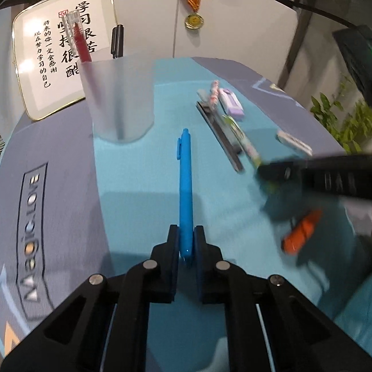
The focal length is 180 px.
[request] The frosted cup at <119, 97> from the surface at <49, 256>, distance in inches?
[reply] ~5.8 in
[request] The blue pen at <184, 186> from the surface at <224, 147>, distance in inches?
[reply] ~2.8 in
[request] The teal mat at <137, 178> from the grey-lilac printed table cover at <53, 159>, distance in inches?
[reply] ~4.3 in
